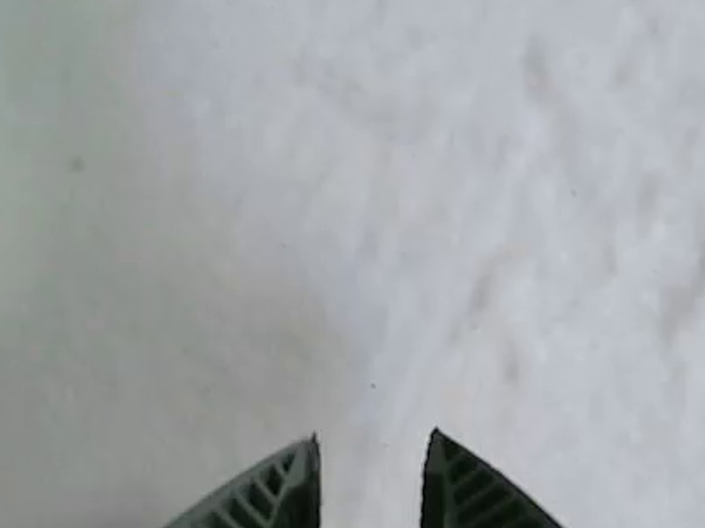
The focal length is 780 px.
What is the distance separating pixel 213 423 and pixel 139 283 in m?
0.037

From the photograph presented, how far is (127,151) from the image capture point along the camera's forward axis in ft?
0.620

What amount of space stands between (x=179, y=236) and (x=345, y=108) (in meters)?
0.048

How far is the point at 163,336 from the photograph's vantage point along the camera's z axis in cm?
18.0

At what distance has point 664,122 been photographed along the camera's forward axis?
0.170 metres

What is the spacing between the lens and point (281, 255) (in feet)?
0.586

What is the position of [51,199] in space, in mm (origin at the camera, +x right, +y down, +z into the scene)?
(-72, -15, 190)

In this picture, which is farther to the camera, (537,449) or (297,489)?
(537,449)

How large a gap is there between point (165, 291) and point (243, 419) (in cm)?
3.5

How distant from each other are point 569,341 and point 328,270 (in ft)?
0.180

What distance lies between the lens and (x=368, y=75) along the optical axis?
182 mm

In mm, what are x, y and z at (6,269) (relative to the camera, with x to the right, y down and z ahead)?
(-83, 1, 189)

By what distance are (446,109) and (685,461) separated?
9.1 centimetres

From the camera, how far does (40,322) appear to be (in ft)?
0.609

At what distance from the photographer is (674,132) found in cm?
16.9

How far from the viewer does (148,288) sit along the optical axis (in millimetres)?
183

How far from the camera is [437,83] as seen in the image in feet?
0.588

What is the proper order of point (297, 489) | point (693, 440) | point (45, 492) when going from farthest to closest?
point (45, 492)
point (693, 440)
point (297, 489)

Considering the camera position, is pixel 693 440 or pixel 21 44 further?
pixel 21 44

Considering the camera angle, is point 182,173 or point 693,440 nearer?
point 693,440

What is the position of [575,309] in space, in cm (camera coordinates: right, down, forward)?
(4.8, 1.0, 16.6)

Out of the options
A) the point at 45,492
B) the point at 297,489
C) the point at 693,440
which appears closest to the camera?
the point at 297,489

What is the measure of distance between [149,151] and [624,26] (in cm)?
11.1
